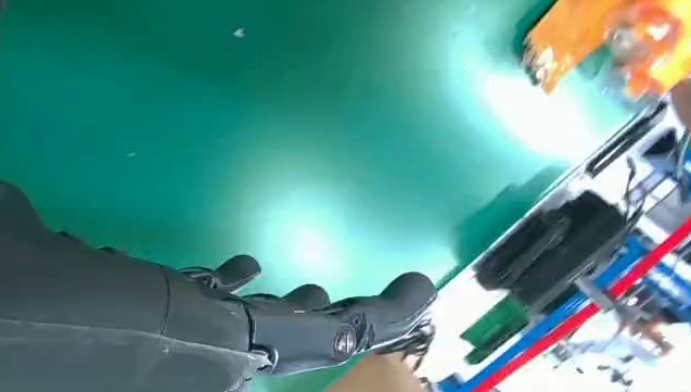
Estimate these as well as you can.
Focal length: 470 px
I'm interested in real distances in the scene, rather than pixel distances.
Pixel (192, 216) and pixel (552, 50) are 0.37 meters apart.
Comparing how far pixel (520, 14) and pixel (192, 216) are from the camera, the farther is pixel (520, 14).
The range from the camera to pixel (334, 97) is 0.33 meters.
